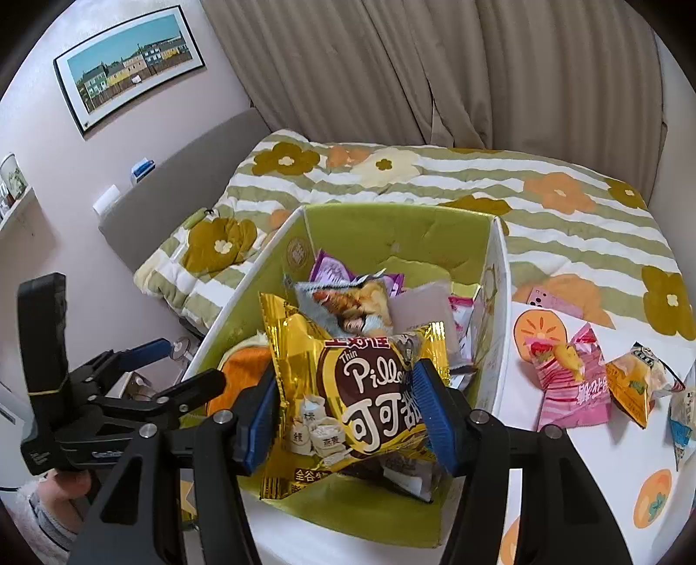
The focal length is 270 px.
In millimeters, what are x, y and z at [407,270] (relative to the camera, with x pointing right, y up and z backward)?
(77, 33, -341)

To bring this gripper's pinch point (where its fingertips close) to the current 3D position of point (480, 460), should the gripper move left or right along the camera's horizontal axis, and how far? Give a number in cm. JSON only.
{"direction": "right", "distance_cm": 3.4}

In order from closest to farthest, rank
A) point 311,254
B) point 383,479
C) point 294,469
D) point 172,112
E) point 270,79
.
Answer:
point 294,469 → point 383,479 → point 311,254 → point 172,112 → point 270,79

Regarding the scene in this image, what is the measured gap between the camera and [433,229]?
0.295m

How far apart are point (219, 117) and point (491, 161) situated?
130.7cm

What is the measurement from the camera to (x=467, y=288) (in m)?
0.308

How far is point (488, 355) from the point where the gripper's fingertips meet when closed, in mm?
130

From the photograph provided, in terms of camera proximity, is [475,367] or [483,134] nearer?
[475,367]

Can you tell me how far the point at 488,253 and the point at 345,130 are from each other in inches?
52.10

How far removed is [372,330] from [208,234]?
843mm

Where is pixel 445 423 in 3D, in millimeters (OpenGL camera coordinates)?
(30, -40, -72)

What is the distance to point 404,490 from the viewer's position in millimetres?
160

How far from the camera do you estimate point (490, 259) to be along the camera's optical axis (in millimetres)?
253

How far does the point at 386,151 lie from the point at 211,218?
765mm

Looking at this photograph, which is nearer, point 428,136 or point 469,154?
point 469,154

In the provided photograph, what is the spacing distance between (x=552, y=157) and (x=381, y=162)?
32.90 inches

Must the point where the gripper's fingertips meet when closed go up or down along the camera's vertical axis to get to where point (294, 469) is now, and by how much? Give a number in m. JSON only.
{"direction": "down", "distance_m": 0.034}

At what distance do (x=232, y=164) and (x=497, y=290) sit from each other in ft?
4.356

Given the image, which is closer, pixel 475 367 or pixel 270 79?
pixel 475 367

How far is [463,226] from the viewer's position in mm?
274

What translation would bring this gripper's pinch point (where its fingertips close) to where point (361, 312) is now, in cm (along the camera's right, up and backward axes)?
(0.9, 2.3, -8.5)

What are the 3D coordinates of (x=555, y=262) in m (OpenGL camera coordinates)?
(0.521, 0.083, -0.520)

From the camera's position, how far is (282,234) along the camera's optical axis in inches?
12.69

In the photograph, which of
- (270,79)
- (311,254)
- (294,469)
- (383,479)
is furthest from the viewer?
(270,79)

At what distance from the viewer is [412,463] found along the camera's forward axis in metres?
0.164

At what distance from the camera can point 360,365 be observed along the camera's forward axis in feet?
0.338

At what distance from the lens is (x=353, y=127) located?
1.233 metres
